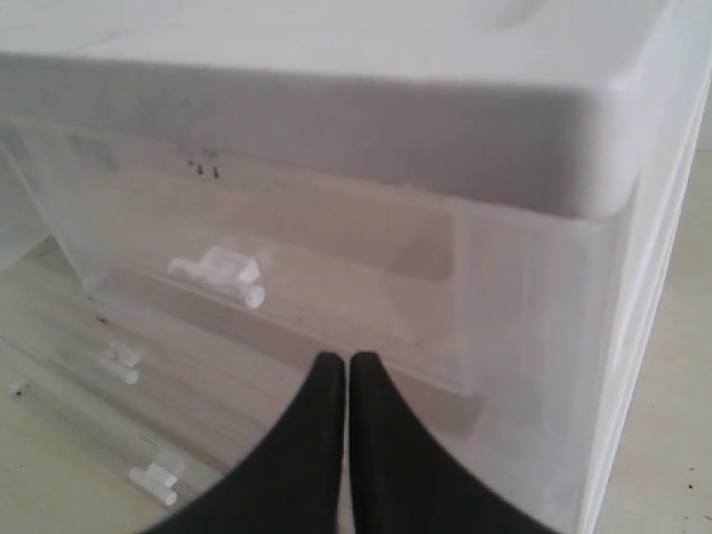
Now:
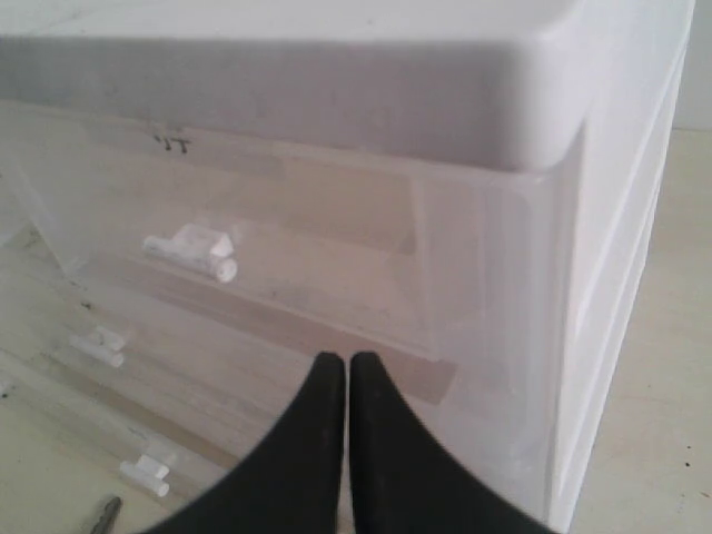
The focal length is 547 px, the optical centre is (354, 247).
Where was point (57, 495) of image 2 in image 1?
[66, 500]
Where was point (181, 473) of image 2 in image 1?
[189, 483]
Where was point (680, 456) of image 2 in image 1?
[683, 478]
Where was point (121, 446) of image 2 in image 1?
[131, 453]
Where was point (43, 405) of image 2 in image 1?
[55, 410]
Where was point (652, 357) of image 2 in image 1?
[658, 378]
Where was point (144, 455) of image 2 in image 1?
[153, 463]
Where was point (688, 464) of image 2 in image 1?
[691, 486]
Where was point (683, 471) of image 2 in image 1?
[686, 492]
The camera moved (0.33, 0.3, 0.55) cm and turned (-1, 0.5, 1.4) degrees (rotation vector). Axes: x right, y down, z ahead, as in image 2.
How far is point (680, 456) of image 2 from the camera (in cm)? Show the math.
Same point in image 1: (683, 478)
Lens distortion: small
With the camera's turn undone = (683, 478) rotated by (1, -0.5, -1.4) degrees = (680, 458)
Parallax in y = 458 - 456 = 2 px, too small to triangulate
Depth by eye ≈ 25.5 cm
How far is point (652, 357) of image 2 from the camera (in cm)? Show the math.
Same point in image 1: (658, 378)
Lens distortion: small
With the camera's turn undone = (658, 378) rotated by (1, -0.5, -1.4) degrees = (654, 360)
Parallax in y = 360 - 357 = 3 px, too small to triangulate
Depth by eye ≈ 30.1 cm
